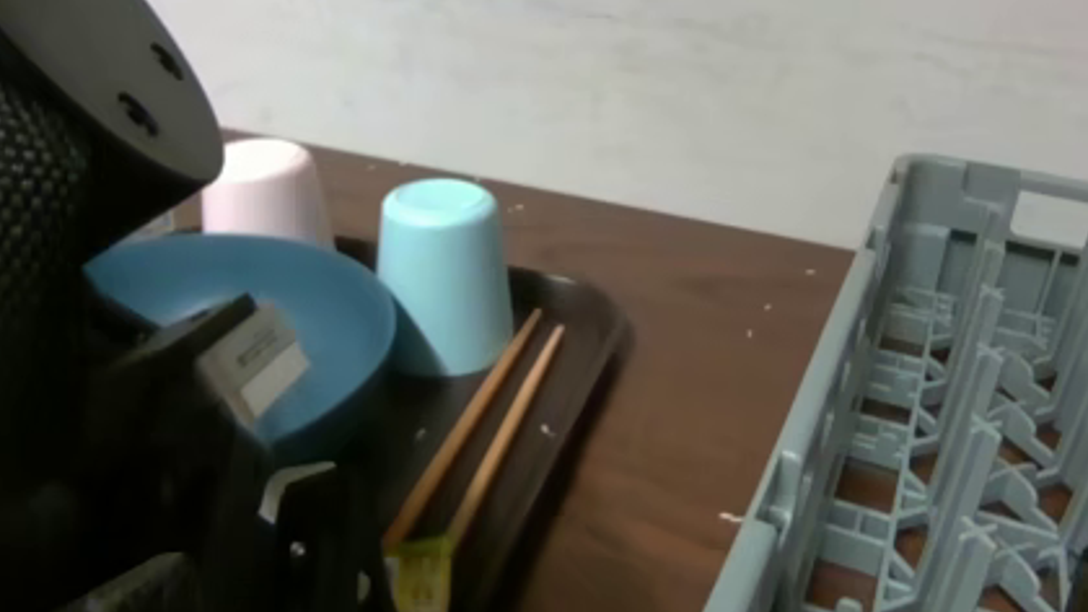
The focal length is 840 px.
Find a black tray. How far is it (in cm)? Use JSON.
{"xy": [420, 405], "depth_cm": 40.9}
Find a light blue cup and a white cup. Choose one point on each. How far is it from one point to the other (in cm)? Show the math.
Light blue cup: at (444, 270), depth ~ 40.7 cm
White cup: at (265, 198), depth ~ 44.2 cm
Gap across the image ~ 11.1 cm
Depth gap = 44.2 - 40.7 = 3.5 cm
Distance = sqrt(gap across the image**2 + depth gap**2) = sqrt(11.1**2 + 3.5**2) = 11.6 cm
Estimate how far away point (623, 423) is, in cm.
41.3
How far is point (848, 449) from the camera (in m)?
0.391
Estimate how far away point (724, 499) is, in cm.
37.1
